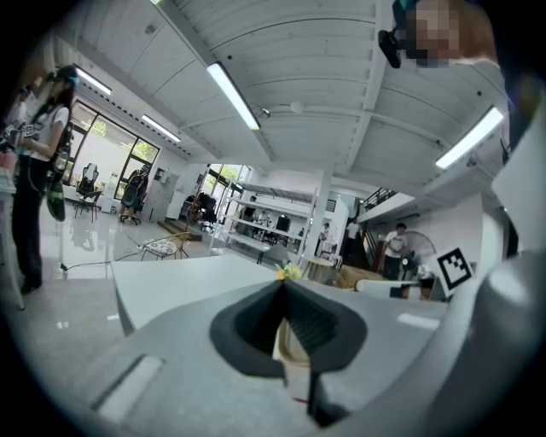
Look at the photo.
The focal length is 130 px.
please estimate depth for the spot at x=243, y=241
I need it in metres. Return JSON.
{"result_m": 2.67}
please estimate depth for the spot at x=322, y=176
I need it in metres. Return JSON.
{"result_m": 2.83}
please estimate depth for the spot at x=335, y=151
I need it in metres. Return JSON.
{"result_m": 2.42}
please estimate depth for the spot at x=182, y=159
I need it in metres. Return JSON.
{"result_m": 3.82}
